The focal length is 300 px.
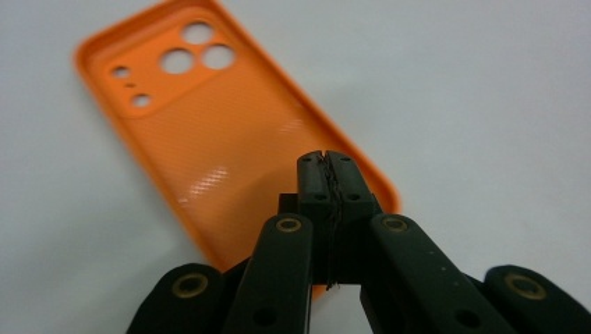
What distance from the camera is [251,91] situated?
0.147 m

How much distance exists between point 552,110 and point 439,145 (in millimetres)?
66

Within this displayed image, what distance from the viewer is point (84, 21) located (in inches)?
6.43

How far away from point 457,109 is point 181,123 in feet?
0.438

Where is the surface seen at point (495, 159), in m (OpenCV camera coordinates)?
(0.093, -0.004, 0.140)

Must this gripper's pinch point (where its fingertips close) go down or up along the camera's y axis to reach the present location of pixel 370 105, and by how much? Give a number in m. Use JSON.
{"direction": "up", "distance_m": 0.038}

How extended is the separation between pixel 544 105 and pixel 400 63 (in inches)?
2.95

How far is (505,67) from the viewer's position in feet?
0.528

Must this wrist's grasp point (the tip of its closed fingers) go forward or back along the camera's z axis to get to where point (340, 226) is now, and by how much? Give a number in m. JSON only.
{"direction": "back", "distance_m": 0.039}

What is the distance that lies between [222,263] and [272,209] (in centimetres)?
2.9

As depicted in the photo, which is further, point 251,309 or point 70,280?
point 70,280

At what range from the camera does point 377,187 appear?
0.133 meters

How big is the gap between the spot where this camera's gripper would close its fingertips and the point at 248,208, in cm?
3.3

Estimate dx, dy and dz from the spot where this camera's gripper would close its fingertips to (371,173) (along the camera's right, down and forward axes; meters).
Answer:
(0.024, -0.005, 0.020)

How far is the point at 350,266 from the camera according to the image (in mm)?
76

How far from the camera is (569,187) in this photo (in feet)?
0.446

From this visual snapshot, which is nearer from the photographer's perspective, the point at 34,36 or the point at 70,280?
the point at 70,280

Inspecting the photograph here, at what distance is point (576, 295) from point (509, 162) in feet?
0.191

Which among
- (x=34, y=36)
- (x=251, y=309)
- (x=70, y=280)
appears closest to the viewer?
(x=251, y=309)

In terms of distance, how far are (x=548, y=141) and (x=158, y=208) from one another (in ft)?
0.599

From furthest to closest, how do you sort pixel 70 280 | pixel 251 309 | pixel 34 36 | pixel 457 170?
pixel 34 36
pixel 457 170
pixel 70 280
pixel 251 309

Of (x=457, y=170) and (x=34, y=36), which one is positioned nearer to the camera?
(x=457, y=170)

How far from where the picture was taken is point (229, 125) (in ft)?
0.457

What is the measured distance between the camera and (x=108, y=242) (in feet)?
0.392

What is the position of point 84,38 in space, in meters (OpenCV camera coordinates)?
(-0.112, -0.069, 0.159)

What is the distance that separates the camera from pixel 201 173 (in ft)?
0.427

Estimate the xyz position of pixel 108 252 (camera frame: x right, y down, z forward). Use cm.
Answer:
(-7.4, 3.3, 11.8)
